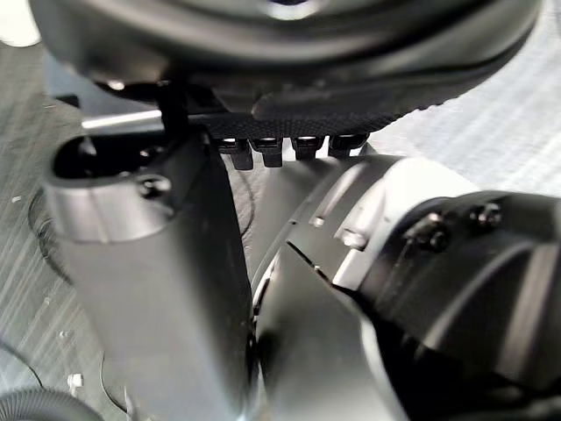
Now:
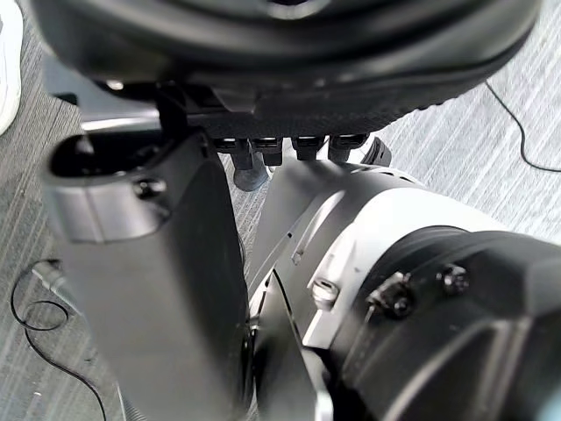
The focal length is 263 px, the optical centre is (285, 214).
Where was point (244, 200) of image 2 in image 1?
hidden
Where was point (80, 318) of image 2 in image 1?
hidden
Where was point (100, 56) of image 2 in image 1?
on the gripper
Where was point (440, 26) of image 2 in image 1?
on the gripper
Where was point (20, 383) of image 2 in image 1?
[31, 290]
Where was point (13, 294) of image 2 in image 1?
[30, 207]
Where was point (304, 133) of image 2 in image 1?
on the gripper
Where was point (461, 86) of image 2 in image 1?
on the gripper
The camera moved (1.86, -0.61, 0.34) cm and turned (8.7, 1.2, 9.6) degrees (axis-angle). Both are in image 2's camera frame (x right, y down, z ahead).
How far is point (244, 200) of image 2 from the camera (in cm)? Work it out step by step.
Match in image 1: hidden, so can't triangulate
Estimated depth ≈ 62.7 cm
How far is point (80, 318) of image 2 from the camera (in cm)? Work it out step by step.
Match in image 1: hidden, so can't triangulate
Estimated depth ≈ 62.9 cm
